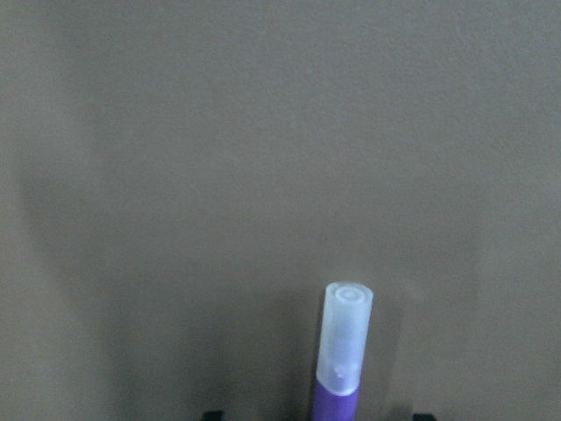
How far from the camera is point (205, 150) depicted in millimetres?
126

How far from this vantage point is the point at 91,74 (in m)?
0.120

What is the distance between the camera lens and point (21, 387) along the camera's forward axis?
15.9 centimetres

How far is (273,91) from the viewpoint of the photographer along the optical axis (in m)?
0.120

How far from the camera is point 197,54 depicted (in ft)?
0.384

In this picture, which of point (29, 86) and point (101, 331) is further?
point (101, 331)

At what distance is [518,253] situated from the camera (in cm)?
13.3

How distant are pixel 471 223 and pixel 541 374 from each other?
0.222 feet

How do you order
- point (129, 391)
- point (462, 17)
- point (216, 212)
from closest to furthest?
point (462, 17)
point (216, 212)
point (129, 391)

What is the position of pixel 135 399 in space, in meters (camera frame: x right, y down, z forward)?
(-0.057, 0.075, 0.159)

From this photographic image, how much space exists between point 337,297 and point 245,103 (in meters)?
0.068

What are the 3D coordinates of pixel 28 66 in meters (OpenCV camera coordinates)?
(-0.075, -0.042, 0.120)

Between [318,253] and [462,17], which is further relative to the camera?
[318,253]

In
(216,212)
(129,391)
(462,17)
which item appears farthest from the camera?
(129,391)

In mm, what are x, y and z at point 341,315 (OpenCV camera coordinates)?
(19, 34, 131)

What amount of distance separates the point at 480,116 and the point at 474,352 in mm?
84

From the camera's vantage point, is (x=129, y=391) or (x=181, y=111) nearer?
(x=181, y=111)

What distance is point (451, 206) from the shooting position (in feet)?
0.423

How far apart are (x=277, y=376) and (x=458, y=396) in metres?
0.069

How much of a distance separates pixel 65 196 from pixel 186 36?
65mm

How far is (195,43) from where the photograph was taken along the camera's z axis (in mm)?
116

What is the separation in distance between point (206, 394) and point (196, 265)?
0.055 meters

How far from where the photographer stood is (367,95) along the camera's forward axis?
0.119 meters
